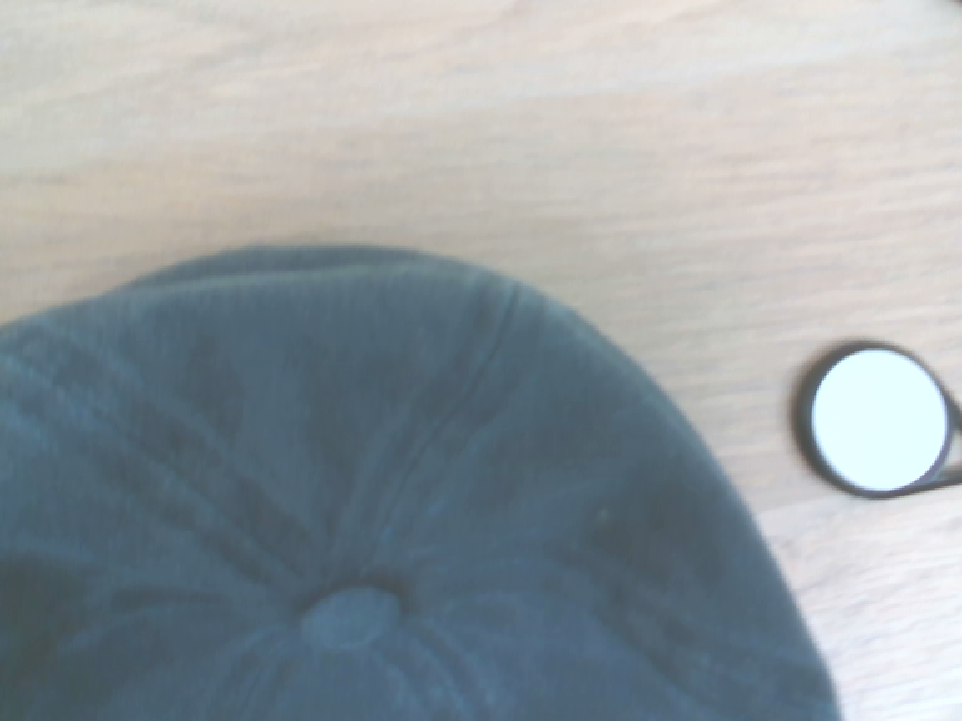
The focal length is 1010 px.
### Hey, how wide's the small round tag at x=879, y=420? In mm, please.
33 millimeters

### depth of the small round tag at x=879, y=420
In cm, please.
21.5 centimeters

